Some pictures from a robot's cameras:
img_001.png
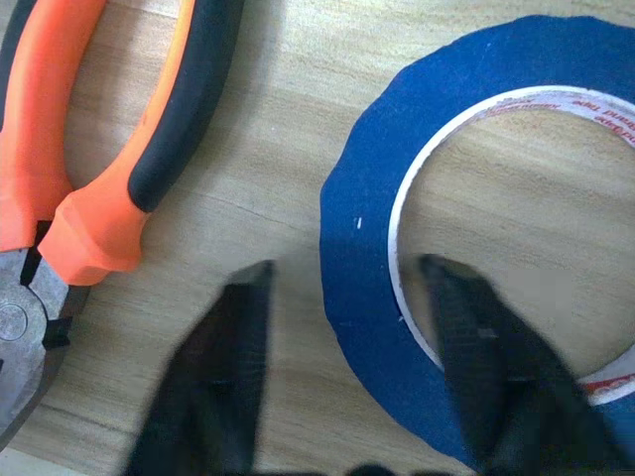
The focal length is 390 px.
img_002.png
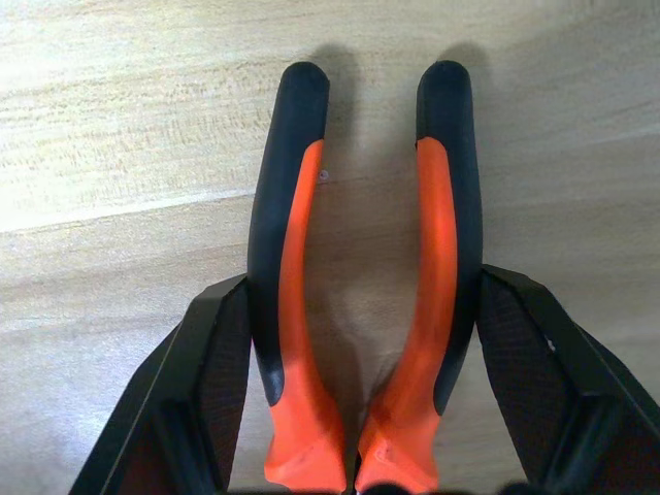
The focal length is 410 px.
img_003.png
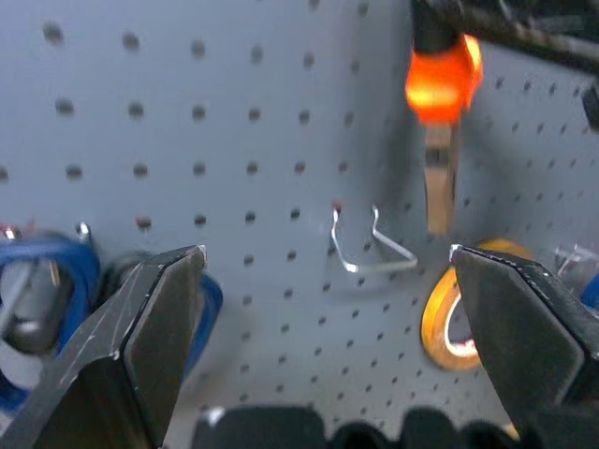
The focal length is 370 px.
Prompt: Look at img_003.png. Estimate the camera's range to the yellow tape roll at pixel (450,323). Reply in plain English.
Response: The camera is 284 mm from the yellow tape roll at pixel (450,323).

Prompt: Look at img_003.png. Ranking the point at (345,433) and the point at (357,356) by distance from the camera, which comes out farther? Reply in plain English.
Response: The point at (357,356), I'd say.

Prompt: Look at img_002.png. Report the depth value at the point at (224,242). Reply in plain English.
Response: Around 110 mm.

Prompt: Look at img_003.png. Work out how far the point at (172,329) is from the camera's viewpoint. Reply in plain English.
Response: Roughly 79 mm.

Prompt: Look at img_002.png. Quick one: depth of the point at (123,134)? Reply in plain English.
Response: Estimated at 108 mm.

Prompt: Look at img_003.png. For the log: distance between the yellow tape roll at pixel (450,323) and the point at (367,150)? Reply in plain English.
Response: Roughly 165 mm.

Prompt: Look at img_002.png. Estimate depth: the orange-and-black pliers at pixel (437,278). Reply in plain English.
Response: 90 mm or so.

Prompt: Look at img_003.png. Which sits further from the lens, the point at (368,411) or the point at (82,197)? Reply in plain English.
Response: The point at (368,411) lies farther out.

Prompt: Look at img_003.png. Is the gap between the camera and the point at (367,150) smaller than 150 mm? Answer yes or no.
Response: no

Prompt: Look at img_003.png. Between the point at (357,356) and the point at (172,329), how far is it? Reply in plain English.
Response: About 200 mm apart.

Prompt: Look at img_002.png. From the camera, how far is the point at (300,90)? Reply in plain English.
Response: Close to 92 mm.

